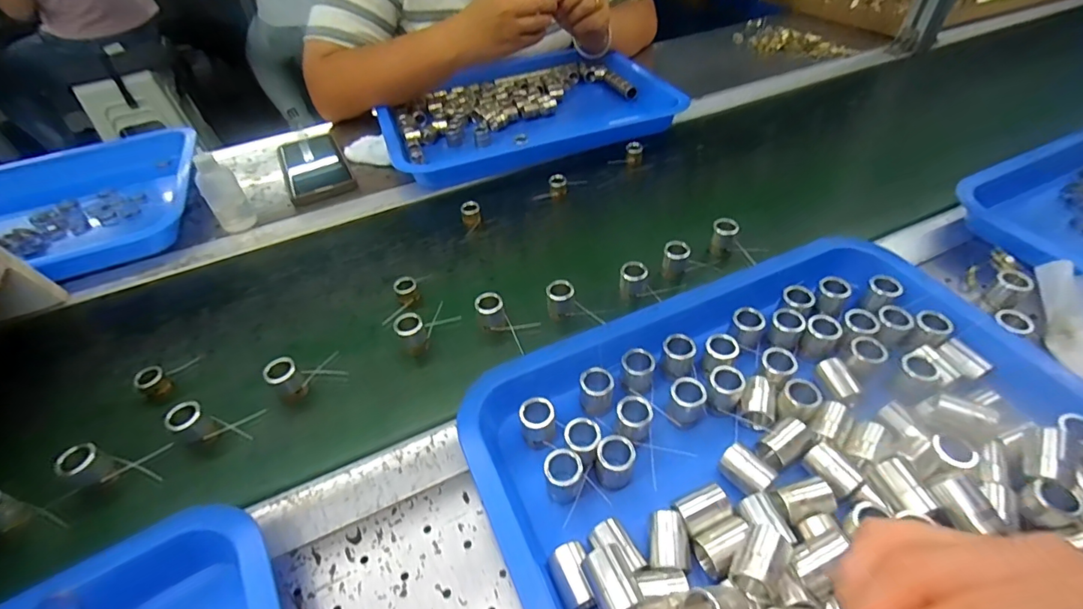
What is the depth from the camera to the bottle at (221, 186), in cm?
53.1
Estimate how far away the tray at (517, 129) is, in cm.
69.7
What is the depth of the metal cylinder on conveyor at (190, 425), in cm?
36.0
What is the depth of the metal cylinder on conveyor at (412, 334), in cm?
41.2
